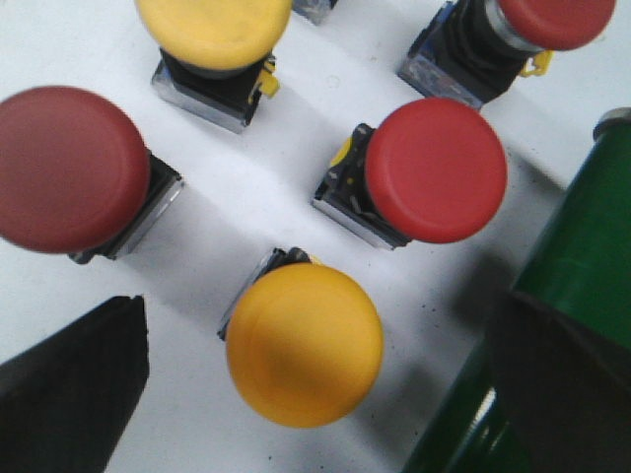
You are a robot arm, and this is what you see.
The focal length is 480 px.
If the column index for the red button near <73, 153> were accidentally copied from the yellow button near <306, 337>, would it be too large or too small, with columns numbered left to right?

Too large.

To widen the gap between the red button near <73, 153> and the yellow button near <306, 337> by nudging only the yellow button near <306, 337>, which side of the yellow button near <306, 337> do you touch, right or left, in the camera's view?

Left.

